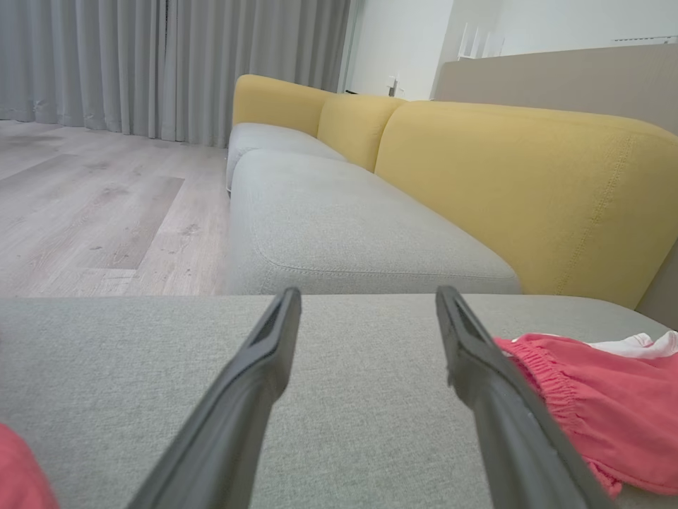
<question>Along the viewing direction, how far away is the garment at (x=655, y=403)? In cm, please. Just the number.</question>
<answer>22.1</answer>
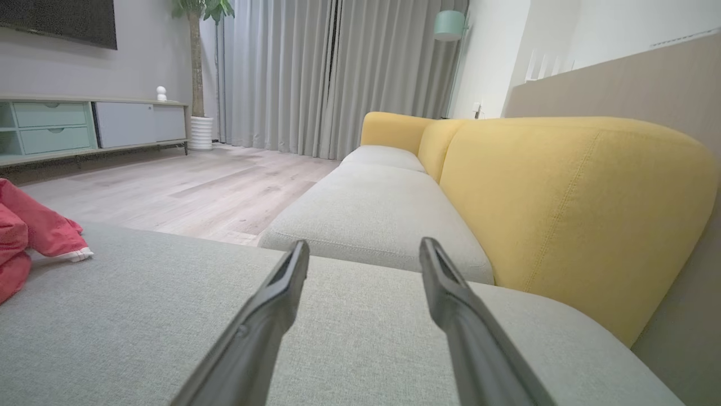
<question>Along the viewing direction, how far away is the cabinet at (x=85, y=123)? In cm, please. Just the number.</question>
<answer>175.6</answer>
